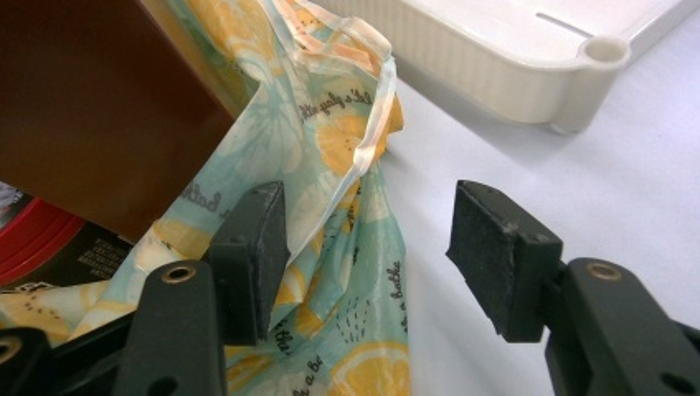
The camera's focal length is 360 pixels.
In camera coordinates, the surface at (32, 286) has a depth of 11 cm.
distance from the surface at (144, 306) to the surface at (118, 126) is roughly 5 cm
From the camera's viewpoint, the farther of the surface at (260, 78) and the surface at (144, 306) is the surface at (260, 78).
In the real scene, the surface at (78, 320) and the surface at (32, 286) are separated by 2 cm, point to point.
The real-world distance between the surface at (260, 78) and the surface at (626, 45) is approximately 13 cm.
From the look of it, the surface at (626, 45) is 13 cm from the camera.
